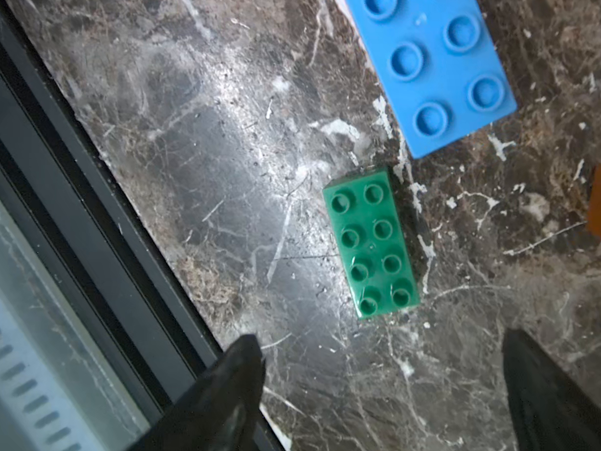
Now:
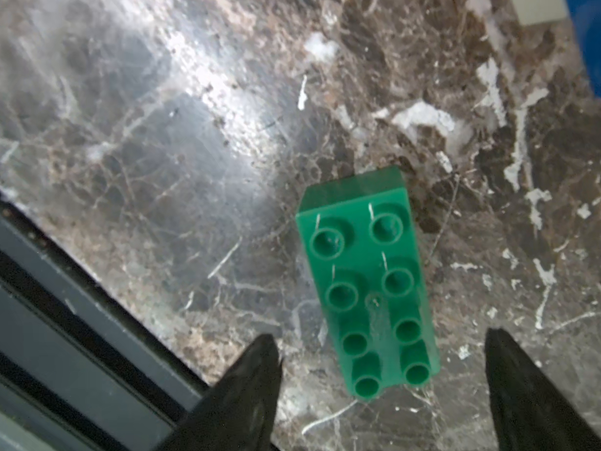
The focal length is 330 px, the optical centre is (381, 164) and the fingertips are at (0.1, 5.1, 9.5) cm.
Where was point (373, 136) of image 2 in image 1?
[309, 138]
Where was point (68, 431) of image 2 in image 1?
[99, 321]
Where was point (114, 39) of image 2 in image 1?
[173, 73]
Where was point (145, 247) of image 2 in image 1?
[169, 196]
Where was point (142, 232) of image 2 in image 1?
[169, 185]
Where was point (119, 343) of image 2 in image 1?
[142, 259]
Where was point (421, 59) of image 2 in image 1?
[338, 94]
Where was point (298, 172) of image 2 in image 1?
[263, 157]
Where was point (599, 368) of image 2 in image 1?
[478, 338]
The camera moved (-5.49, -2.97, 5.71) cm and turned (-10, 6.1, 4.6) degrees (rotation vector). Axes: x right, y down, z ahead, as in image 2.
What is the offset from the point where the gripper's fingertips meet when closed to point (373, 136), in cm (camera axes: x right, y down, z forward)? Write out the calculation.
Same point in image 1: (309, 138)
Lens distortion: small
With the camera's turn undone = (309, 138) rotated by (10, -6.1, -4.6) degrees = (264, 85)
Disparity in x = 264 - 373 = -109 px
Pixels from centre = 264 - 381 = -117 px
Depth = (focal length * move right - pixels from centre * move ahead) / disparity = (330 * (-5.49) - (-117) * 5.71) / (-109) = (-1811.7 - (-668.07)) / (-109) = -1143.63 / (-109) = 10.5 cm
Right of the camera = (x - centre x) * depth / focal length = (373 - 381) * 10.5 / 330 = -0.3 cm
Down from the camera = (y - centre y) * depth / focal length = (136 - 164) * 10.5 / 330 = -0.9 cm
From the fingertips = (right, down, depth) - fingertips = (-0.3, -0.9, 10.5) - (0.1, 5.1, 9.5) = (-0.4, -6.0, 1.0) cm
If I closed now, would that point be between the fingertips? no
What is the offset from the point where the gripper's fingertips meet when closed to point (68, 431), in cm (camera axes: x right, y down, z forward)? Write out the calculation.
Same point in image 1: (99, 321)
Lens distortion: small
With the camera's turn undone = (99, 321) rotated by (10, -6.1, -4.6) degrees = (69, 290)
Disparity in y = 290 - 431 = -141 px
Pixels from centre = 290 - 164 = 126 px
Depth = (focal length * move down - pixels from centre * move ahead) / disparity = (330 * (-2.97) - 126 * 5.71) / (-141) = (-980.1 - 719.46) / (-141) = -1699.56 / (-141) = 12.1 cm
Right of the camera ≈ -11.6 cm
Down from the camera ≈ 9.2 cm
From the fingertips = (right, down, depth) - fingertips = (-11.6, 9.2, 12.1) - (0.1, 5.1, 9.5) = (-11.7, 4.1, 2.6) cm
If I closed now, would that point be between the fingertips? no
